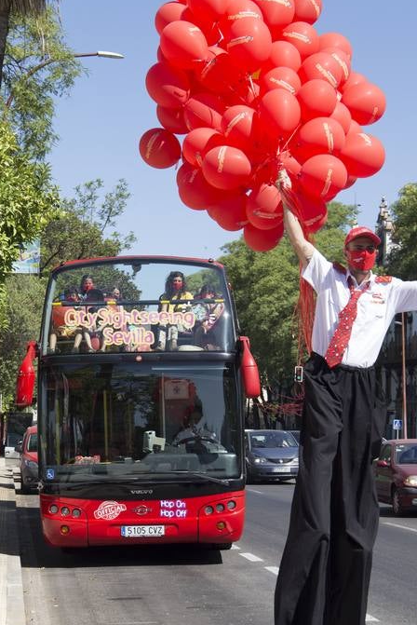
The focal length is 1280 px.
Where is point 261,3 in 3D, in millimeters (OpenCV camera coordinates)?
(315, -1848, 7703)

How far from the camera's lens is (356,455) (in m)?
6.20

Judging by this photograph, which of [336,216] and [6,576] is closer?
[6,576]

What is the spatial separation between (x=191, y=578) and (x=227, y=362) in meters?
2.60

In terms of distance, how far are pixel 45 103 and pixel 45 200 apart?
51.7ft

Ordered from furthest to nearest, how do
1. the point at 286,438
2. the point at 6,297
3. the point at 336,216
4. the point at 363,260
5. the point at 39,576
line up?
1. the point at 336,216
2. the point at 286,438
3. the point at 39,576
4. the point at 6,297
5. the point at 363,260

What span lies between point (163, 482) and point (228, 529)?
925 mm

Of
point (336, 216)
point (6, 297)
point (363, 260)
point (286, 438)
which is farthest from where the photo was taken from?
point (336, 216)

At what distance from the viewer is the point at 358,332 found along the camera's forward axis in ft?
20.7

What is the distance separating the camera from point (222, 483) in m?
14.7

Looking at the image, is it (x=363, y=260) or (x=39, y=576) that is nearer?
(x=363, y=260)

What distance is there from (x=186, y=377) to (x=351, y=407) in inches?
343

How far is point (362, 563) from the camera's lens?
6167 mm

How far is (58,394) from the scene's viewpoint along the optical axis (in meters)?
14.8

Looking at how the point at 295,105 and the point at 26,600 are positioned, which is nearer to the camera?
the point at 295,105

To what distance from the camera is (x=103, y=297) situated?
15.1 m

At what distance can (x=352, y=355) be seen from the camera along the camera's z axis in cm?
627

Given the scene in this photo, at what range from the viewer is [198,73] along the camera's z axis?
755cm

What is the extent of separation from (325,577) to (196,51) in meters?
3.10

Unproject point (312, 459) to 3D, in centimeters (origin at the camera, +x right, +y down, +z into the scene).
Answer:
(50, 71, 614)

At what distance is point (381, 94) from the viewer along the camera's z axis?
770cm

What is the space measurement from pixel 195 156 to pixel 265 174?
0.44m

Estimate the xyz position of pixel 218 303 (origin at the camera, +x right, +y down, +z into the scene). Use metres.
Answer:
(0.11, -0.11, 15.00)
